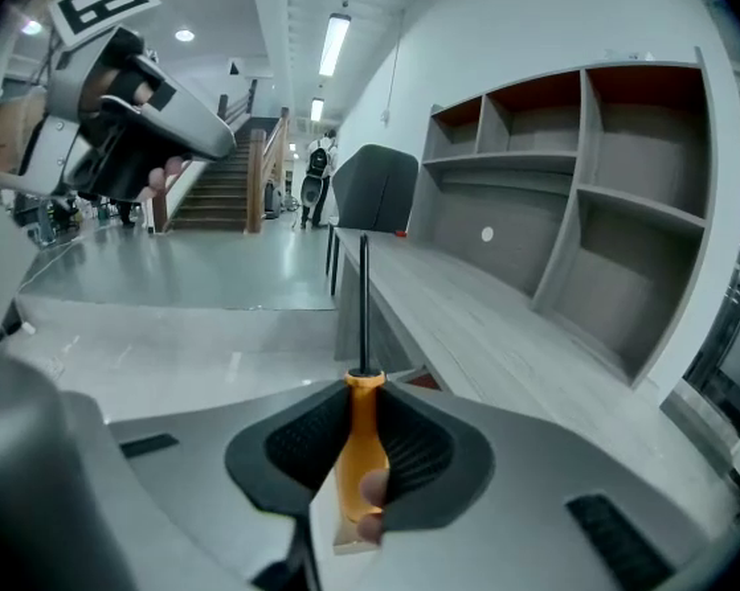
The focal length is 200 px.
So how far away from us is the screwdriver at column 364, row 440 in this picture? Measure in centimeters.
10.3

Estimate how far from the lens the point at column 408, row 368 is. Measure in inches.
29.2

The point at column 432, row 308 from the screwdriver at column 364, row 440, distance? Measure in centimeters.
23.1

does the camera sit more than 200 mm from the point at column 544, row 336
yep

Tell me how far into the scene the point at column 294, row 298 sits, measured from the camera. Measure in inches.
42.0

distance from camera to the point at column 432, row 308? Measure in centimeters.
30.1

